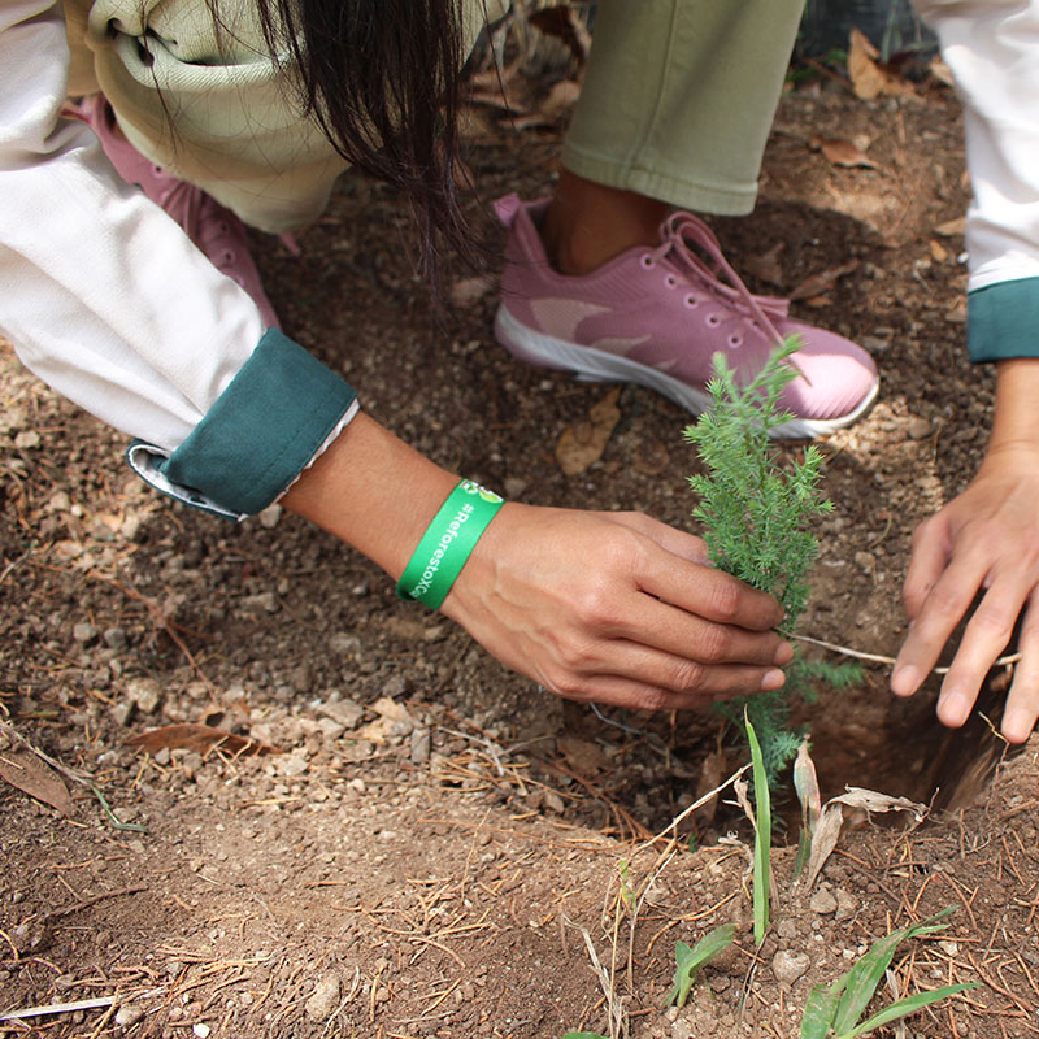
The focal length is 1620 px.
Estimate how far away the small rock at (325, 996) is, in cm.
72.4
